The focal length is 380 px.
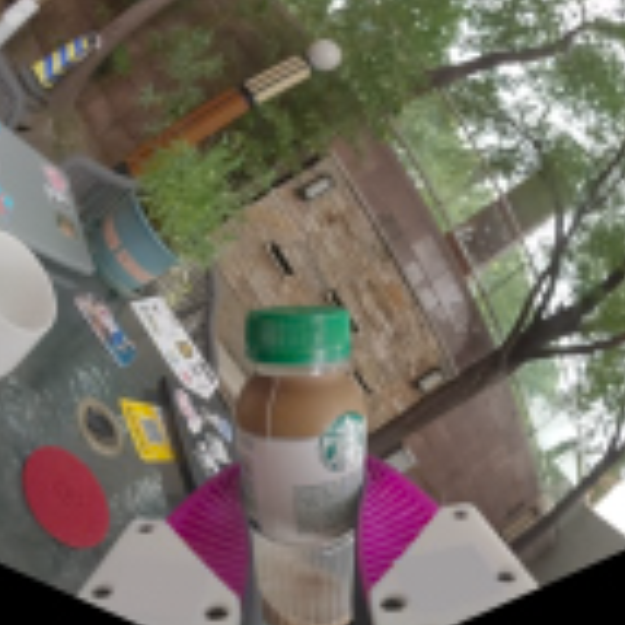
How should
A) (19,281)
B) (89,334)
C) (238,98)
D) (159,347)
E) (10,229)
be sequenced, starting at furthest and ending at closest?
(238,98) → (159,347) → (89,334) → (10,229) → (19,281)

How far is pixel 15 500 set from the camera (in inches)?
7.07

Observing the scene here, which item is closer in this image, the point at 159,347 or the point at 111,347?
the point at 111,347

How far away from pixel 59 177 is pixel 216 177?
0.871 feet

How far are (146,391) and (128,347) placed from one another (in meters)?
0.071

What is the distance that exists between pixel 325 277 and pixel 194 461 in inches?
123.89

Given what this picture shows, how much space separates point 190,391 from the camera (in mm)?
559

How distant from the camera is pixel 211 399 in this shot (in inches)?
25.02

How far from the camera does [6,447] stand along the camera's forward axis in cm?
20.2

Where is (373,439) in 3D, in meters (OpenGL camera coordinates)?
(0.681, -1.393, -4.028)

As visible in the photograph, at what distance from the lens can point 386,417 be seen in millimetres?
4034

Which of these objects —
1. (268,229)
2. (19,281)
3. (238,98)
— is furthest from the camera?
(268,229)

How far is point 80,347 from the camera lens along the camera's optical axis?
15.07 inches

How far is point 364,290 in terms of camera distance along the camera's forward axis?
3617 millimetres

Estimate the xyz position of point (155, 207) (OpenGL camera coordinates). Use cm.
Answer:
(-22.7, 15.2, -50.7)

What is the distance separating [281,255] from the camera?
3414 mm

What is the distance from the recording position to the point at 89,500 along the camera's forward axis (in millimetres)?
251

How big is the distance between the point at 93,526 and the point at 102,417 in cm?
13.8

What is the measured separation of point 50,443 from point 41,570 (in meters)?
0.122

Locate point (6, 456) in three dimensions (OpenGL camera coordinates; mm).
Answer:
(-224, -108, -197)

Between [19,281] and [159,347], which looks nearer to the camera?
[19,281]

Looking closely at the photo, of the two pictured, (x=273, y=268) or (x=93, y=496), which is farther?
(x=273, y=268)

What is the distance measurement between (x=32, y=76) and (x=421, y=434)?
5298 mm
